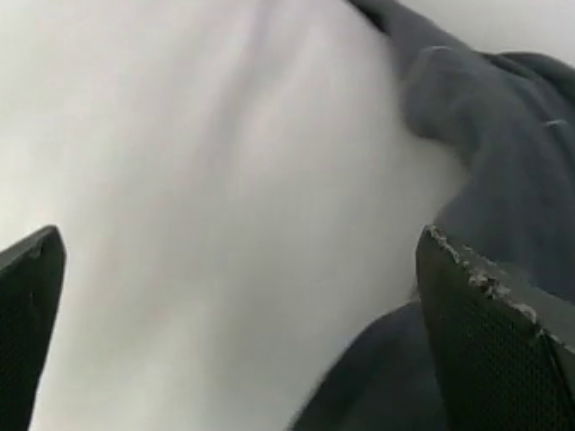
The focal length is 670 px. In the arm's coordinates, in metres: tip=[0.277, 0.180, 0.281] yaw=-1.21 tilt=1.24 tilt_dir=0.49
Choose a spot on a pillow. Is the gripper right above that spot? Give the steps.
Pillow: pixel (50, 72)
Where the gripper would land: (325, 287)
Error right in the image ~ -0.074 m
Error up in the image ~ 0.064 m
Image right, in the arm's axes = (cos(yaw), sin(yaw)) = (cos(-1.21), sin(-1.21)) = (0.353, -0.936)
Image up, in the arm's axes = (-sin(yaw), cos(yaw)) = (0.936, 0.353)
Move = error right * image right + error up * image up = -0.074 * (0.353, -0.936) + 0.064 * (0.936, 0.353) = (0.034, 0.092) m
New position = tip + move = (0.277, 0.180) + (0.034, 0.092) = (0.311, 0.272) m
Length of the move = sqrt(0.034**2 + 0.092**2) = 0.098 m
Lined up (within 0.02 m)? 0.098 >= 0.02, so no
